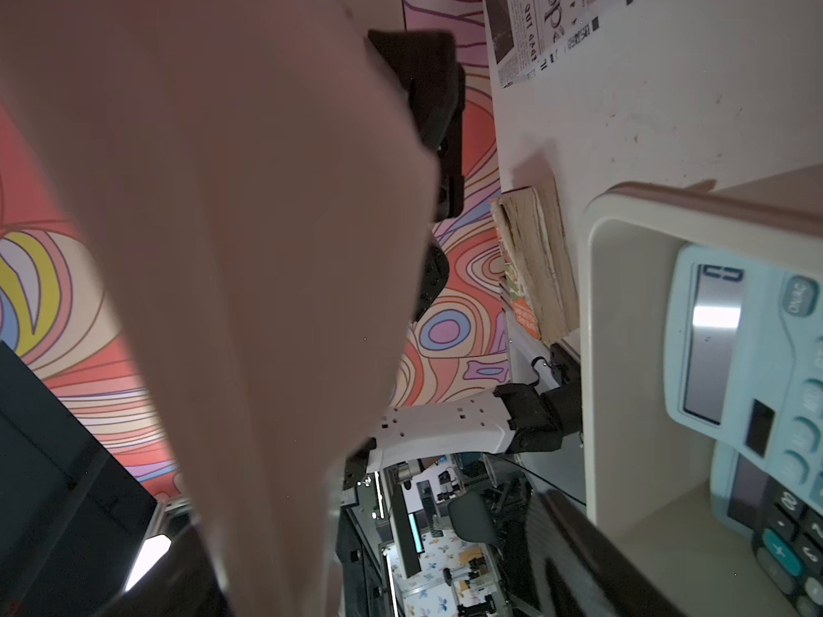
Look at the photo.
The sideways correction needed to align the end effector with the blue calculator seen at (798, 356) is 17.7 cm to the right.
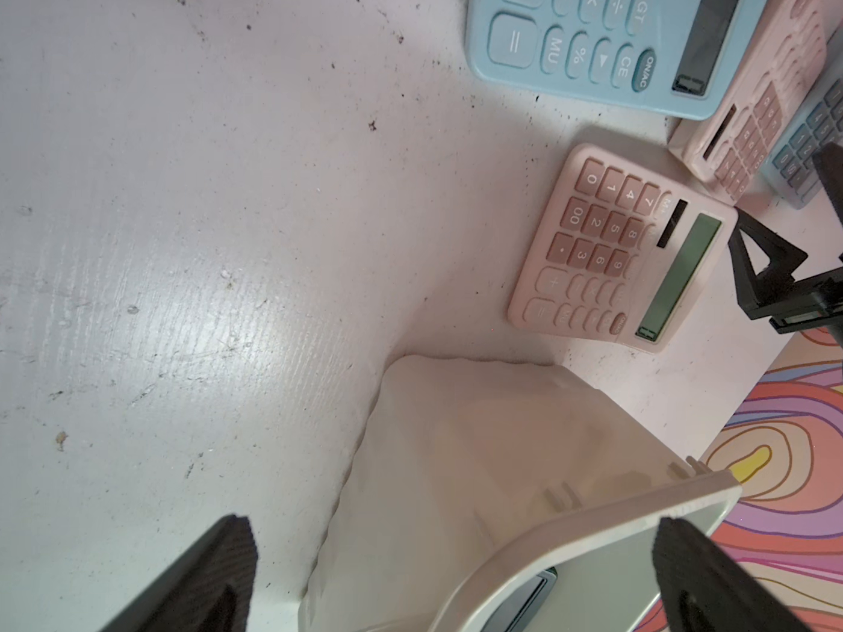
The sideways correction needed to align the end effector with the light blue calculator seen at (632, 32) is 7.6 cm to the right.
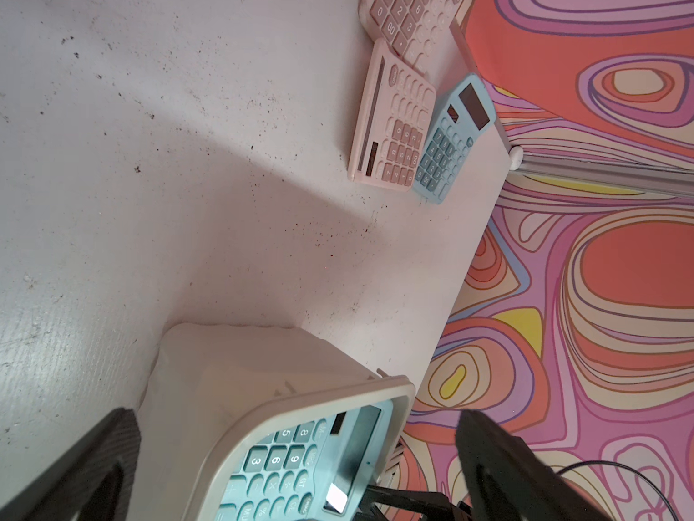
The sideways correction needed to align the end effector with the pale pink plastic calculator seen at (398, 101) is 9.1 cm to the right.
